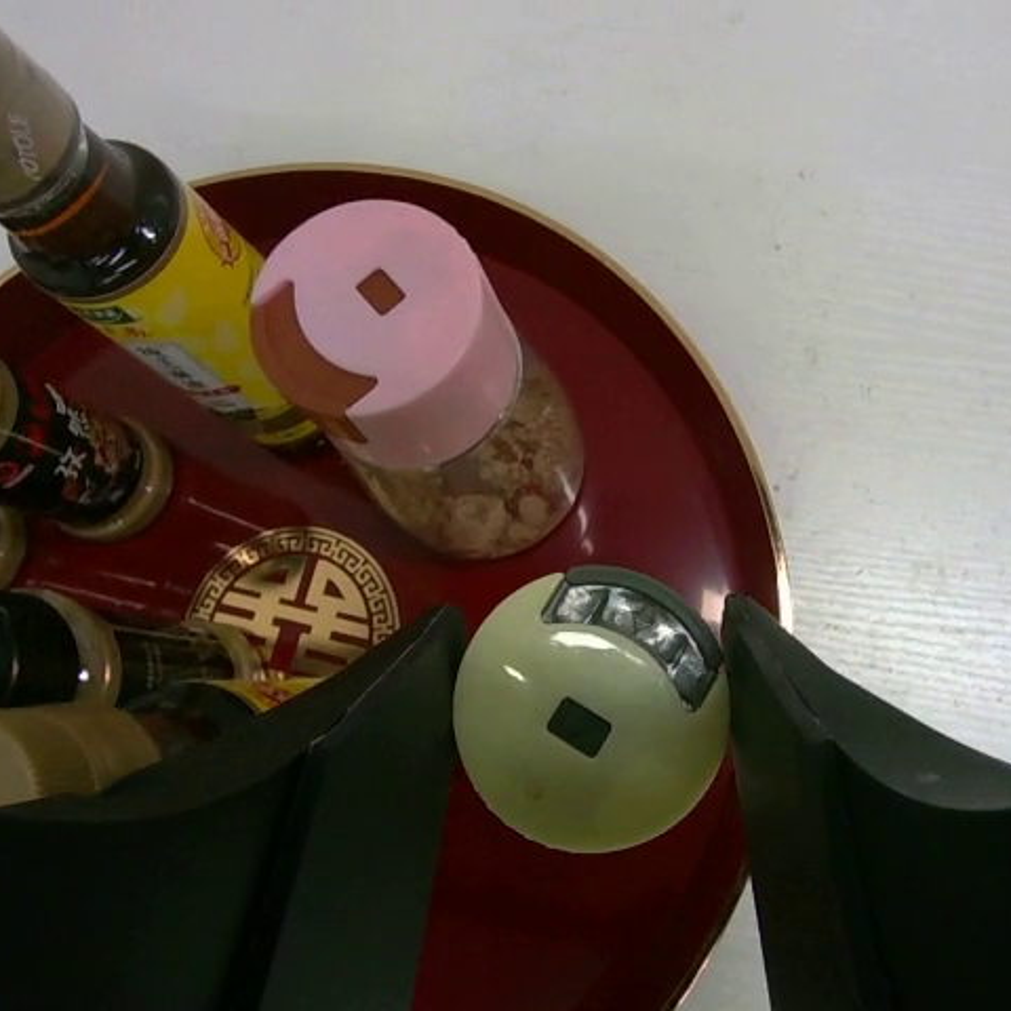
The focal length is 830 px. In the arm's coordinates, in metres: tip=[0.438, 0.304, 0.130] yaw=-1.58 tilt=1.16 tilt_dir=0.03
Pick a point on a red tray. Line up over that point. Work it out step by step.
Red tray: pixel (536, 927)
Going straight down, the gripper lands at: (593, 620)
Offset right in the image: about -0.029 m
Offset up in the image: about -0.069 m
Image right, in the arm's axes = (cos(yaw), sin(yaw)) = (cos(-1.58), sin(-1.58)) = (-0.009, -1.000)
Image up, in the arm's axes = (-sin(yaw), cos(yaw)) = (1.000, -0.009)
Move = offset right * image right + offset up * image up = -0.029 * (-0.009, -1.000) + (-0.069) * (1.000, -0.009) = (-0.069, 0.030) m
New position = tip + move = (0.438, 0.304) + (-0.069, 0.030) = (0.369, 0.334) m
Length of the move = sqrt((-0.069)^2 + 0.030^2) = 0.075 m
Lined up to begin with (within 0.02 m)? 0.075 >= 0.02, so no
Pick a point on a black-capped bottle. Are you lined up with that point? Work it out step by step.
Black-capped bottle: pixel (114, 236)
Going straight down, the gripper lands at: (593, 620)
Offset right in the image: about -0.095 m
Offset up in the image: about 0.077 m
Image right, in the arm's axes = (cos(yaw), sin(yaw)) = (cos(-1.58), sin(-1.58)) = (-0.009, -1.000)
Image up, in the arm's axes = (-sin(yaw), cos(yaw)) = (1.000, -0.009)
Move = offset right * image right + offset up * image up = -0.095 * (-0.009, -1.000) + 0.077 * (1.000, -0.009) = (0.078, 0.094) m
New position = tip + move = (0.438, 0.304) + (0.078, 0.094) = (0.516, 0.398) m
Length of the move = sqrt(0.078^2 + 0.094^2) = 0.122 m
Lined up (within 0.02 m)? 0.122 >= 0.02, so no
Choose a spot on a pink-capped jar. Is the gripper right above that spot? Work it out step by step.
Pink-capped jar: pixel (386, 335)
Going straight down, the gripper lands at: (593, 620)
Offset right in the image: about -0.037 m
Offset up in the image: about 0.054 m
Image right, in the arm's axes = (cos(yaw), sin(yaw)) = (cos(-1.58), sin(-1.58)) = (-0.009, -1.000)
Image up, in the arm's axes = (-sin(yaw), cos(yaw)) = (1.000, -0.009)
Move = offset right * image right + offset up * image up = -0.037 * (-0.009, -1.000) + 0.054 * (1.000, -0.009) = (0.054, 0.037) m
New position = tip + move = (0.438, 0.304) + (0.054, 0.037) = (0.492, 0.341) m
Length of the move = sqrt(0.054^2 + 0.037^2) = 0.065 m
Lined up (within 0.02 m)? 0.065 >= 0.02, so no
